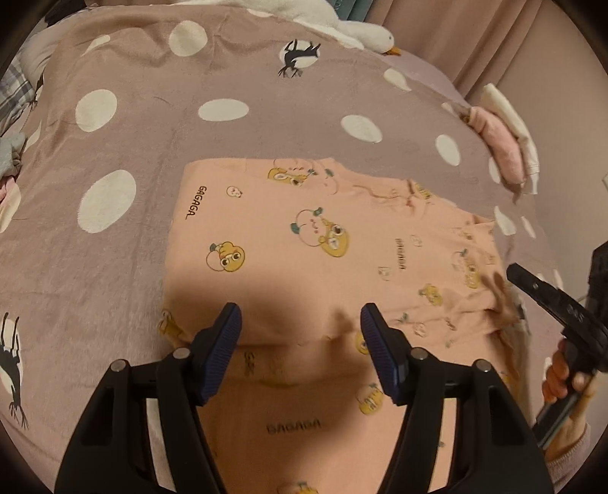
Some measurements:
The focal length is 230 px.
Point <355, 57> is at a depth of 0.32 m.
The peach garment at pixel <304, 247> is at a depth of 0.17 m.
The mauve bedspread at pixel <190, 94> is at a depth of 0.24 m.
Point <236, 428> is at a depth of 0.10 m.
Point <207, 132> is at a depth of 0.22 m.
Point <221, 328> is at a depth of 0.09 m.
